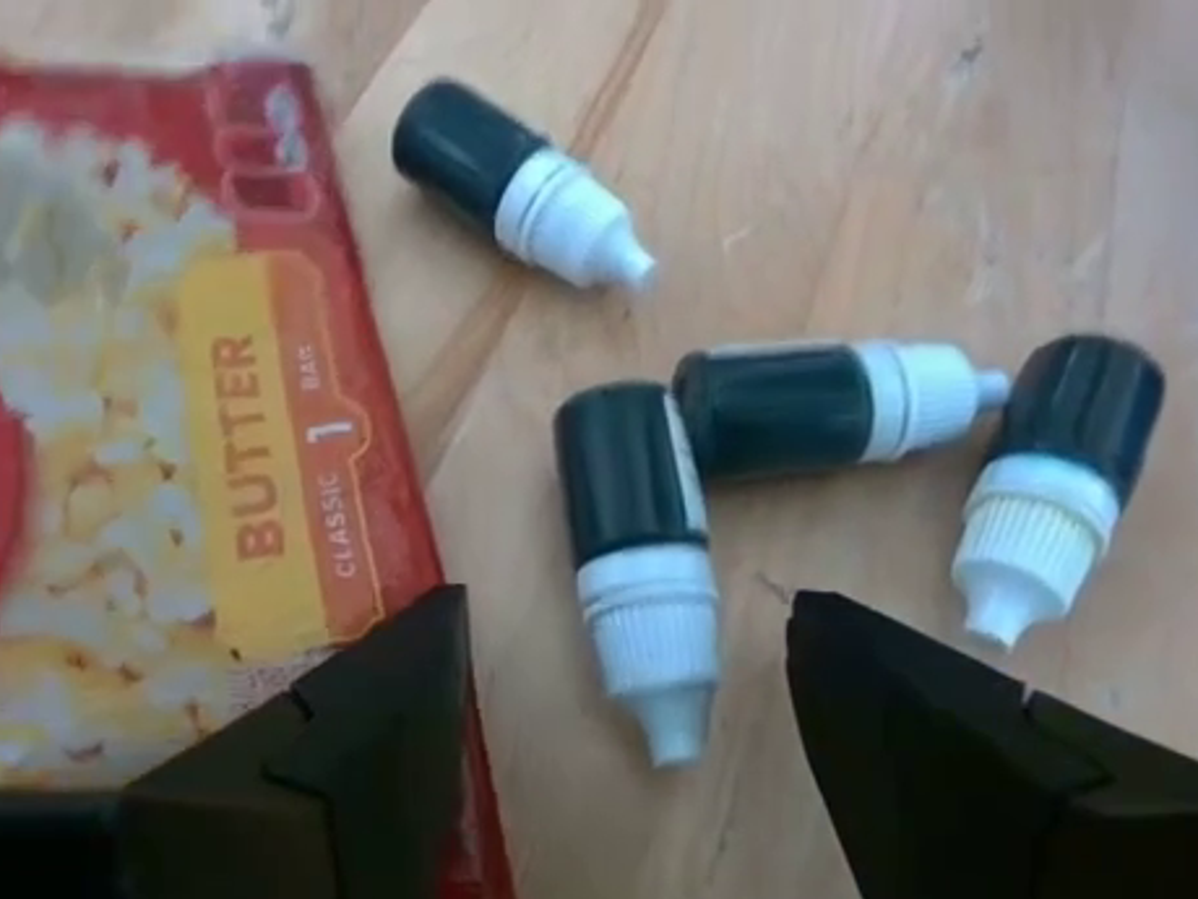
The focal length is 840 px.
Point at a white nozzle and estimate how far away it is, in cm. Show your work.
Location: (1045, 509)
Edge pixels: (982, 635), (1068, 462)
Apparent span = √((1068 − 982)² + (635 − 462)²) = 193 px
Real span ≈ 2.3 cm
Depth = focal length × real span ÷ apparent span = 840 × 2.3 ÷ 193 = 10.0 cm
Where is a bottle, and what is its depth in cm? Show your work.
Location: (472, 155)
Edge pixels: (405, 107), (648, 282)
Apparent span = √((648 − 405)² + (282 − 107)²) = 299 px
Real span ≈ 4.7 cm
Depth = focal length × real span ÷ apparent span = 840 × 4.7 ÷ 299 = 13.2 cm
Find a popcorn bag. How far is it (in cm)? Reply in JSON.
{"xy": [66, 519], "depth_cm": 9.8}
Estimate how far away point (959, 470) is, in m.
0.12
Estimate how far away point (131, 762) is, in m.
0.08
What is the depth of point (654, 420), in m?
0.10
